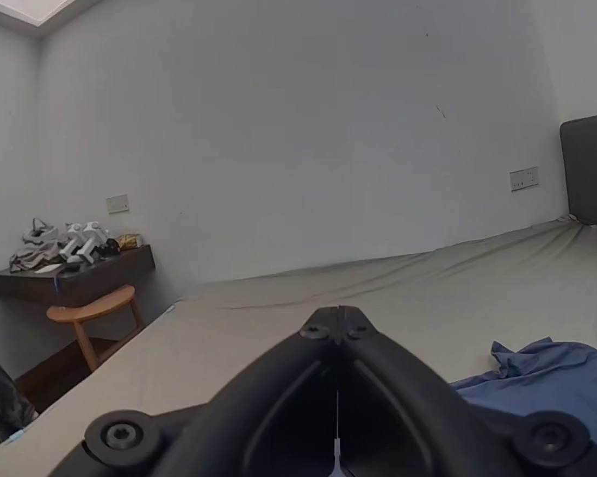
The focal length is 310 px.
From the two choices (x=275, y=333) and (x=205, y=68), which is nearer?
(x=275, y=333)

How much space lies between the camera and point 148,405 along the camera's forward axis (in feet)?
2.252

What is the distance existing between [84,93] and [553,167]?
2.780m

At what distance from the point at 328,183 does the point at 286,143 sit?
277mm

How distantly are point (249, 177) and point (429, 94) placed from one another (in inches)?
37.39

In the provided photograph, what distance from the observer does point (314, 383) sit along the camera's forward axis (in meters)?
0.086

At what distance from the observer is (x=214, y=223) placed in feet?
5.094

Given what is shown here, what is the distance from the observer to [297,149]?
1394 mm

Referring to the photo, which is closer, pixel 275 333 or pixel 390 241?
pixel 275 333

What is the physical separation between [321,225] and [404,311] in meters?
0.645

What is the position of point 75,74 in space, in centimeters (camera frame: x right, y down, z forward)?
(-152.9, -96.9, 151.8)

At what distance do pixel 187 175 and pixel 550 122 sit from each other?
191.5 cm

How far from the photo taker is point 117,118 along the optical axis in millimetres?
1523

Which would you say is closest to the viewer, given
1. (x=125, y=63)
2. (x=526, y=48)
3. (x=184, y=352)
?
(x=184, y=352)

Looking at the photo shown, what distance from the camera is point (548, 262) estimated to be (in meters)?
0.890

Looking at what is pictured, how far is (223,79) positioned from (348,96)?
0.638m

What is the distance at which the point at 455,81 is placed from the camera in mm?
1187

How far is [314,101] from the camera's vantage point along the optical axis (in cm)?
132.6

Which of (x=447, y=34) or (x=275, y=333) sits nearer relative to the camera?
(x=275, y=333)

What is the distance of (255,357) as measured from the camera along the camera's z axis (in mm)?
877

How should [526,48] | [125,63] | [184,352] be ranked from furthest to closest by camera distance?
1. [125,63]
2. [526,48]
3. [184,352]

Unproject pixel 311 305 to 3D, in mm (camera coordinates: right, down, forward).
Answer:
(46, 251, 1144)

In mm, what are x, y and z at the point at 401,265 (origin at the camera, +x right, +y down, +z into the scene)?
(445, 128, 1308)
